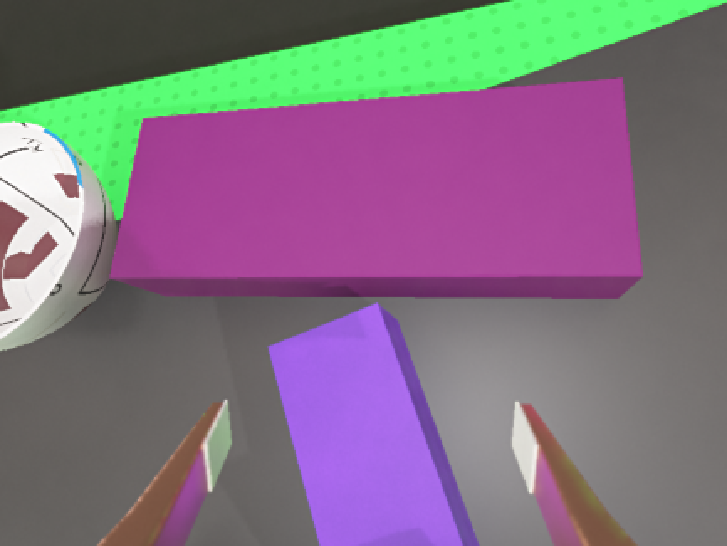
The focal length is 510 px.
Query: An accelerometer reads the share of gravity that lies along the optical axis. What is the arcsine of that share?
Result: 70°
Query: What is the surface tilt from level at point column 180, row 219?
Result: 0°
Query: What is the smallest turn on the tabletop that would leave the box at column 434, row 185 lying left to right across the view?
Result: 3°
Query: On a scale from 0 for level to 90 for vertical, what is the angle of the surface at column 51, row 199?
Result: 53°
